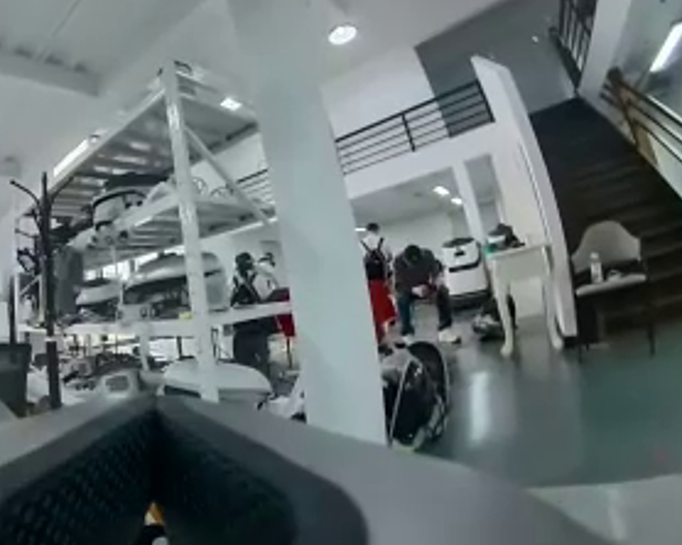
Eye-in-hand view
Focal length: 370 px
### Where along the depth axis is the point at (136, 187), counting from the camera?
127 centimeters

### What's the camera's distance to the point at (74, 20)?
139 centimeters

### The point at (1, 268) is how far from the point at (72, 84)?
342 centimeters

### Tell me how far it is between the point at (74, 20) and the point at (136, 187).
126 centimeters

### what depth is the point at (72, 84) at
173 centimeters

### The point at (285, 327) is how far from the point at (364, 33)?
546 centimeters

